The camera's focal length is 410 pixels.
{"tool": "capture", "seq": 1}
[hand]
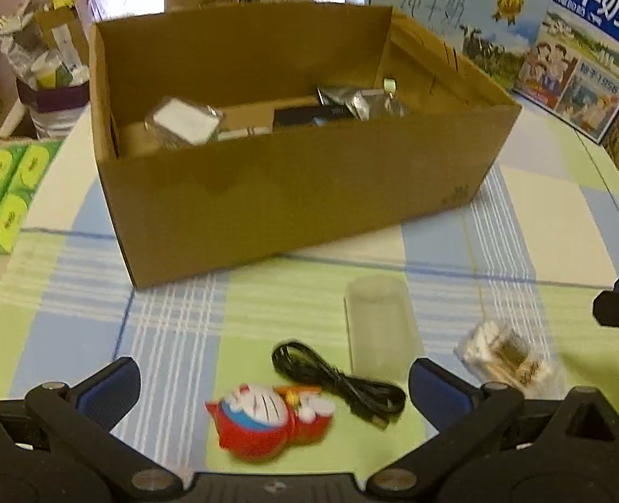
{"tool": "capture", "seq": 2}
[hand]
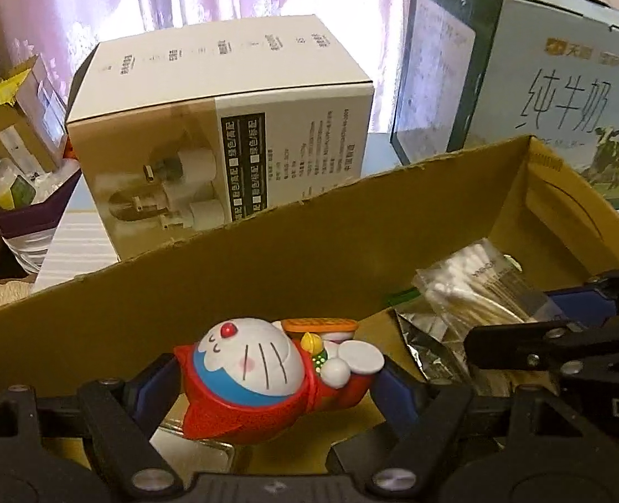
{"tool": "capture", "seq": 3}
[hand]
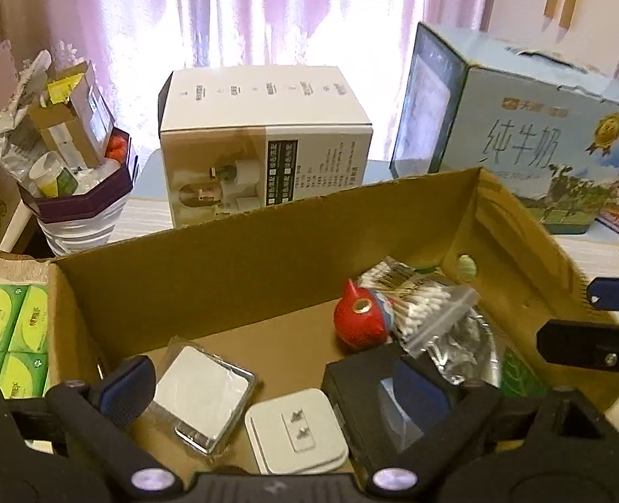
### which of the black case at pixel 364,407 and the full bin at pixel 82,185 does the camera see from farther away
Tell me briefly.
Farther: the full bin

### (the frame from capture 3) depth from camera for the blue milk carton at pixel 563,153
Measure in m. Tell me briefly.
The blue milk carton at pixel 563,153 sits about 0.359 metres away.

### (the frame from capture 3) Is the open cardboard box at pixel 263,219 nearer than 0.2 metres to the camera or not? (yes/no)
No

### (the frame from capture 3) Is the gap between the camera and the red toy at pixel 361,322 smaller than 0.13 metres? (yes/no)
No

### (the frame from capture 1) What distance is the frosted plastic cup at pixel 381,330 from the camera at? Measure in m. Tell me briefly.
The frosted plastic cup at pixel 381,330 sits about 0.299 metres away.

